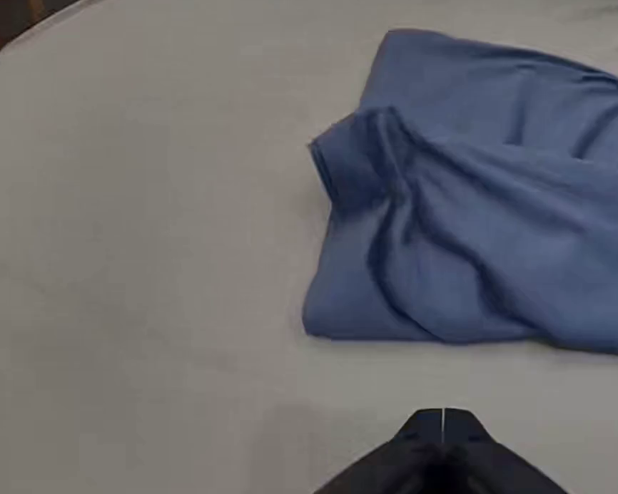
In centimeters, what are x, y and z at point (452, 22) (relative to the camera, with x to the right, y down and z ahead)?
(16.6, -29.3, 44.8)

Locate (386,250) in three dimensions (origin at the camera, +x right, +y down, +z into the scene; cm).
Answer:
(4.0, 0.2, 20.9)

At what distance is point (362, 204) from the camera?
0.769 ft

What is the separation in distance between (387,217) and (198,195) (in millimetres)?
119

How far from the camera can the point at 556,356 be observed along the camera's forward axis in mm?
159

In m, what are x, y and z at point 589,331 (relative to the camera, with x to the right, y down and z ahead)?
(0.132, 0.043, 0.159)

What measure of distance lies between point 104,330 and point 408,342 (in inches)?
6.07

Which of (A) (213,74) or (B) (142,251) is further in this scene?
(A) (213,74)

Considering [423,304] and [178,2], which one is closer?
[423,304]

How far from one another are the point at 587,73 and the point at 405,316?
363 mm

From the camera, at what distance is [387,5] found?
0.494 m

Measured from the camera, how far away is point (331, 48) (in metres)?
0.390

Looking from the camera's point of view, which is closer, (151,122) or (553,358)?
(553,358)

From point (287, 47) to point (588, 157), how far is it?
0.315 meters

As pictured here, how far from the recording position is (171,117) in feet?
1.061

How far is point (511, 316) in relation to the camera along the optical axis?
0.579 feet

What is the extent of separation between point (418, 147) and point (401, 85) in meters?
0.104

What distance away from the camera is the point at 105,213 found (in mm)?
254

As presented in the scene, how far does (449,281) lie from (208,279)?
0.406ft

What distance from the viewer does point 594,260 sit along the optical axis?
7.27 inches

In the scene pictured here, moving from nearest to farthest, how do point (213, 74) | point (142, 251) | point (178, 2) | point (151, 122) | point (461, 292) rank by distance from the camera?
point (461, 292) < point (142, 251) < point (151, 122) < point (213, 74) < point (178, 2)

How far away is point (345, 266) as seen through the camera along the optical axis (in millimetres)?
205

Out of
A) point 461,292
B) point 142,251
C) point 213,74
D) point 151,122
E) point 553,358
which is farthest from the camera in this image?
point 213,74
